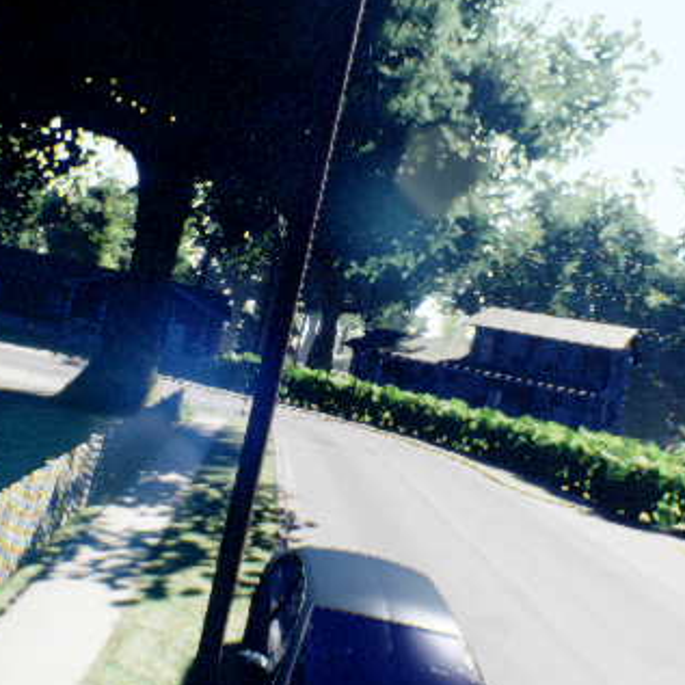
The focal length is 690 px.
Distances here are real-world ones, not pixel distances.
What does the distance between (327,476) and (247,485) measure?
14.7m

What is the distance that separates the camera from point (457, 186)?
27.7 meters

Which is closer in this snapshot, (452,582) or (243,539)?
(243,539)

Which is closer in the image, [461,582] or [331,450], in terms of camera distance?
[461,582]

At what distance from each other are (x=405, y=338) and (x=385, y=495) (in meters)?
41.9

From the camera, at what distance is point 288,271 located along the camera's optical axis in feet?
20.0

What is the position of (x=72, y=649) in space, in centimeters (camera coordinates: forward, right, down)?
(701, -272, 304)

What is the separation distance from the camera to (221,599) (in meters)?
6.06

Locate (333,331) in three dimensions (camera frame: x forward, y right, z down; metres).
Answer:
(76.97, -1.12, -1.45)

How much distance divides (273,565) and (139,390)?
16.8 meters

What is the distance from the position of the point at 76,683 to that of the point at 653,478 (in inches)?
920

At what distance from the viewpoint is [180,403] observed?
23.6 metres

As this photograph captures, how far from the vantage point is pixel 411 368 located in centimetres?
5653

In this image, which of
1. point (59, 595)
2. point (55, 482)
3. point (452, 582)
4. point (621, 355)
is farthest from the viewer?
point (621, 355)

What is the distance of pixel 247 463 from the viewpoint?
19.9 ft

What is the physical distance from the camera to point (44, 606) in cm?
779

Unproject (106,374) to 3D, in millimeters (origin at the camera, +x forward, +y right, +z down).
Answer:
(23018, -7956, 1023)

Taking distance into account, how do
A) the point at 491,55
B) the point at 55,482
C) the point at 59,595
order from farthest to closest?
1. the point at 491,55
2. the point at 55,482
3. the point at 59,595

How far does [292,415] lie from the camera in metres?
35.3

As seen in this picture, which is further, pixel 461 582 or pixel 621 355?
pixel 621 355

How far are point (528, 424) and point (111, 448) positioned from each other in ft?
79.2

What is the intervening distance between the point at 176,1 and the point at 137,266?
927 cm

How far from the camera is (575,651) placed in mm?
10658
